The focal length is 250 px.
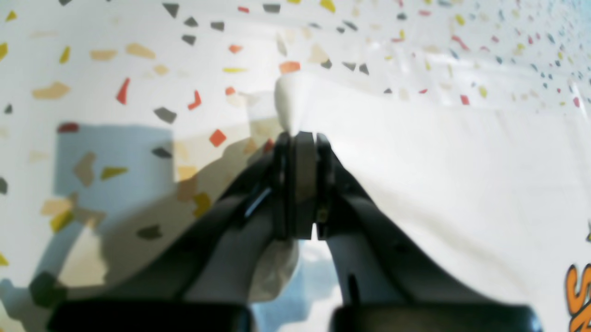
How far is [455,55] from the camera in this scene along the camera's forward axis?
201mm

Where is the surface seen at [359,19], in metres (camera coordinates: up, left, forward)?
(0.107, -0.043, 0.179)

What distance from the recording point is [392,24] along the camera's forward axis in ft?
0.616

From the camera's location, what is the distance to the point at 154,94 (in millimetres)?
121

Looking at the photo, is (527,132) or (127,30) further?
(527,132)

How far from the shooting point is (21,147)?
0.098m

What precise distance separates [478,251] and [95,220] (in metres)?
0.201

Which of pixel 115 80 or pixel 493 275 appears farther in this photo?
pixel 493 275

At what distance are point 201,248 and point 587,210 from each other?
291mm

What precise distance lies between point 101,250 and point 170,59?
9.4 cm

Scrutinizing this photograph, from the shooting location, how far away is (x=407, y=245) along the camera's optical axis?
66 mm

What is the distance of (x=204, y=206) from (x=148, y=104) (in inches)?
2.19

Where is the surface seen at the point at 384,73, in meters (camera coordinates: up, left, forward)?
(0.066, -0.058, 0.171)

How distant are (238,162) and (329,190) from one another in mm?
55

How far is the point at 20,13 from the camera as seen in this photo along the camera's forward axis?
0.111 meters

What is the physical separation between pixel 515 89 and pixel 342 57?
165 millimetres

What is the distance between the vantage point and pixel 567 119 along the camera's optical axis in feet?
0.745

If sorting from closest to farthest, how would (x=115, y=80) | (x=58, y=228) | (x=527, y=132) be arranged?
(x=58, y=228)
(x=115, y=80)
(x=527, y=132)

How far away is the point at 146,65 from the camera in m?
0.123

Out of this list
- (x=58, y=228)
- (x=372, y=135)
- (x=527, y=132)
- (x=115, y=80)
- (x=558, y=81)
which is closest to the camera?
(x=58, y=228)

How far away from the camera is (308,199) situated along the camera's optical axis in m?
0.092

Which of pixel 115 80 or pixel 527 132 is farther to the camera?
pixel 527 132

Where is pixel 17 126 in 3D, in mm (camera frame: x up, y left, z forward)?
(17, 114, 99)
